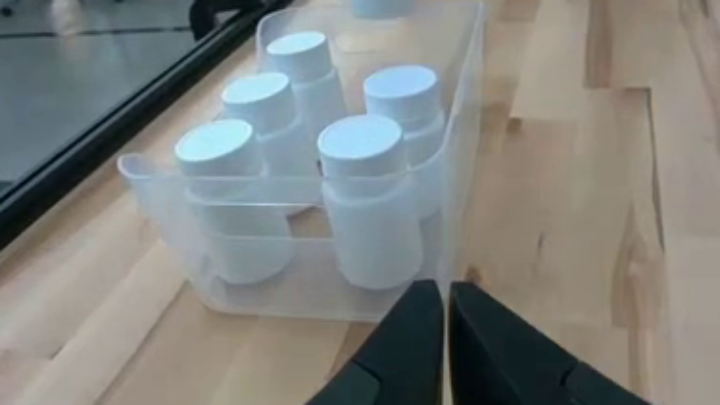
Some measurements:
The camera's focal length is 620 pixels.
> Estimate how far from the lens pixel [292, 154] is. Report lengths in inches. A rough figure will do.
12
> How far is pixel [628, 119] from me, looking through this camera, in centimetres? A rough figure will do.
37
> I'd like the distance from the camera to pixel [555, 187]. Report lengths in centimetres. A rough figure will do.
33
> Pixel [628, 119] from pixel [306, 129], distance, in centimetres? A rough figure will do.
20
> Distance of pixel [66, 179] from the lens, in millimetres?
409
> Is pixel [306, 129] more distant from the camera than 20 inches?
no
